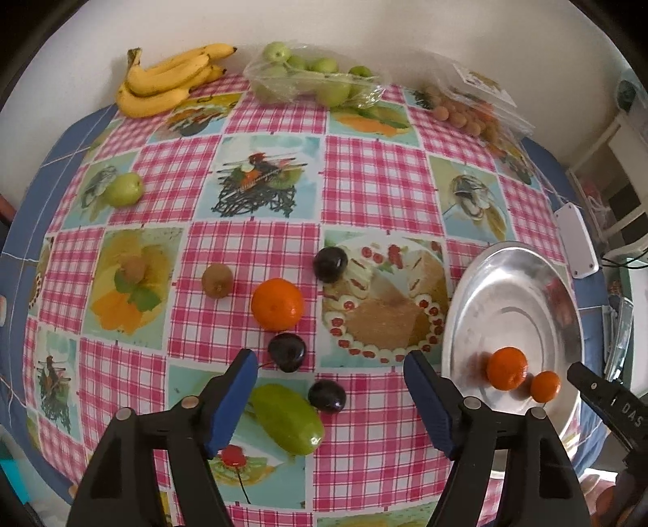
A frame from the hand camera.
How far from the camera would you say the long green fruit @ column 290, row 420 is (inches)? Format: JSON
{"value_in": 5}
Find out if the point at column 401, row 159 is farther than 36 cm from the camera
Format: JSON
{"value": false}
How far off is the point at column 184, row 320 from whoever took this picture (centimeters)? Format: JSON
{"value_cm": 18}
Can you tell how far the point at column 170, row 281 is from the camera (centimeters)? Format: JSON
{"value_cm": 18}
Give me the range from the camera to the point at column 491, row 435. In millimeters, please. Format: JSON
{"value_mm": 53}
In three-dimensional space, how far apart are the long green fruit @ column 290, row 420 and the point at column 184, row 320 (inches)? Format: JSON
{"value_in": 5}
